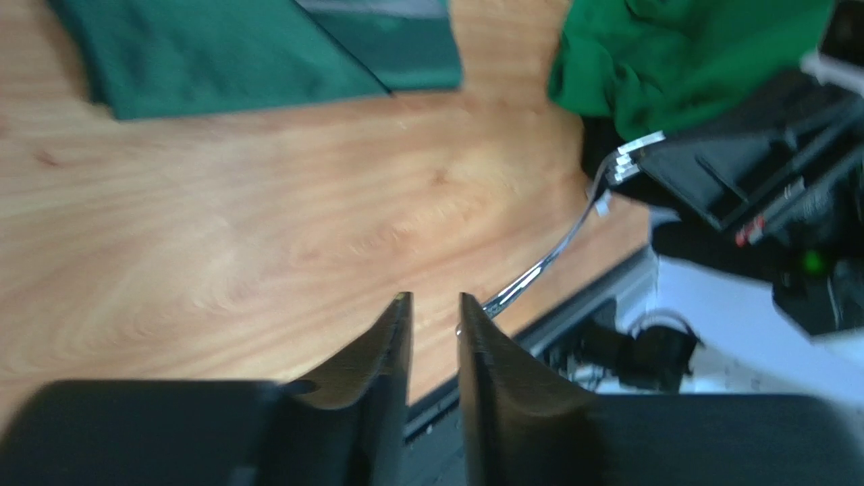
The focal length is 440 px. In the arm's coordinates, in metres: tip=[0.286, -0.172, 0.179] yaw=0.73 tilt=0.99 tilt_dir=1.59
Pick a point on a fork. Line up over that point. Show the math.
Fork: pixel (548, 265)
Where the gripper would land: (240, 237)
Error right in the image ≈ 0.368 m
Error up in the image ≈ -0.077 m
Image right, in the arm's axes = (cos(yaw), sin(yaw)) = (cos(0.73), sin(0.73)) = (0.745, 0.667)
Image up, in the arm's axes = (-sin(yaw), cos(yaw)) = (-0.667, 0.745)
Move = error right * image right + error up * image up = 0.368 * (0.745, 0.667) + (-0.077) * (-0.667, 0.745) = (0.326, 0.188) m
New position = tip + move = (0.286, -0.172) + (0.326, 0.188) = (0.612, 0.016) m
Length of the move = sqrt(0.326^2 + 0.188^2) = 0.376 m
Already lined up (within 0.02 m)? 0.376 >= 0.02, so no
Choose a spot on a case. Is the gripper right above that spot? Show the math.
Case: pixel (253, 51)
Where the gripper would land: (240, 237)
Error right in the image ≈ 0.004 m
Error up in the image ≈ 0.105 m
Image right, in the arm's axes = (cos(yaw), sin(yaw)) = (cos(0.73), sin(0.73)) = (0.745, 0.667)
Image up, in the arm's axes = (-sin(yaw), cos(yaw)) = (-0.667, 0.745)
Move = error right * image right + error up * image up = 0.004 * (0.745, 0.667) + 0.105 * (-0.667, 0.745) = (-0.067, 0.081) m
New position = tip + move = (0.286, -0.172) + (-0.067, 0.081) = (0.219, -0.091) m
Length of the move = sqrt((-0.067)^2 + 0.081^2) = 0.105 m
Lined up (within 0.02 m)? 0.105 >= 0.02, so no
